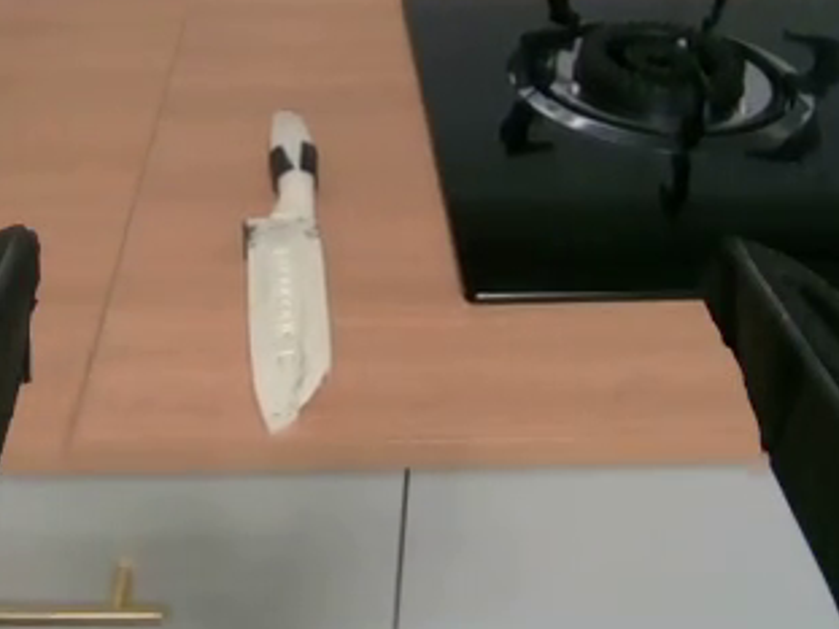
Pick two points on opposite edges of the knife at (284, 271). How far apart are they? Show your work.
Physical size ~ 4.3 cm
Edge pixels: (248, 274), (326, 268)
Size in pixels = sqrt((326 - 248)**2 + (274 - 268)**2) = 78 px
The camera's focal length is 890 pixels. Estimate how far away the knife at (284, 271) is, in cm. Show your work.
Distance from the camera = focal length * physical size / size in pixels = 890 * 4.3 / 78 = 49.1 cm
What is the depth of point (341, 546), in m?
0.49
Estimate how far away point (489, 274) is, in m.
0.51
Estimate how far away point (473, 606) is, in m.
0.55
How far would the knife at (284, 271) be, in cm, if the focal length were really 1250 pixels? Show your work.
Distance from the camera = focal length * physical size / size in pixels = 1250 * 4.3 / 78 = 68.9 cm
